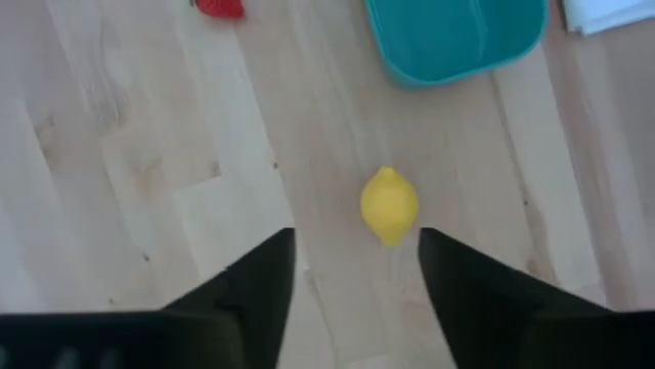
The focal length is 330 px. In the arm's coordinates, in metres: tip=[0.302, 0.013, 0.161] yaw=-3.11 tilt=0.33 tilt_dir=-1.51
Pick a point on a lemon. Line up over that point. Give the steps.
Lemon: at (389, 205)
Spot straight below the gripper: (345, 206)
Gap right in the image ≈ 0.029 m
Gap up in the image ≈ 0.004 m
Image right, in the arm's axes = (cos(yaw), sin(yaw)) = (cos(-3.11), sin(-3.11)) = (-1.000, -0.032)
Image up, in the arm's axes = (-sin(yaw), cos(yaw)) = (0.032, -1.000)
Move = gap right · image right + gap up · image up = 0.029 · (-1.000, -0.032) + 0.004 · (0.032, -1.000) = (-0.029, -0.005) m
Target = tip + move = (0.302, 0.013) + (-0.029, -0.005) = (0.273, 0.008) m
Distance to move = √((-0.029)² + (-0.005)²) = 0.029 m
Lined up before moving (within 0.02 m)? 0.029 ≥ 0.02, so no
